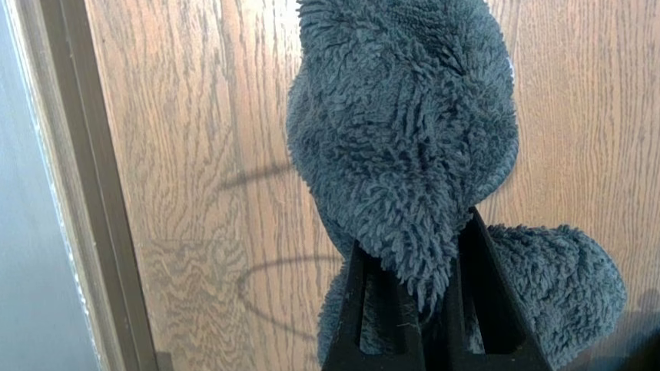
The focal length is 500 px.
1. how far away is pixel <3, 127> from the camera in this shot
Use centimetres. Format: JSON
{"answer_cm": 38.4}
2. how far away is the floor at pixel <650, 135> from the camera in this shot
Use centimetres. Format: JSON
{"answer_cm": 45.2}
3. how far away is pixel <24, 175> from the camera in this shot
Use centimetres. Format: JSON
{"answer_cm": 40.7}
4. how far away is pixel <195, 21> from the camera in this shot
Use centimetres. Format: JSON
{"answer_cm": 45.5}
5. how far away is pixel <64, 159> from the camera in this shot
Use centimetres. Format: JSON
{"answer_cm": 43.6}
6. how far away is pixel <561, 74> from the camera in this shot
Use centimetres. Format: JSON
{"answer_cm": 44.3}
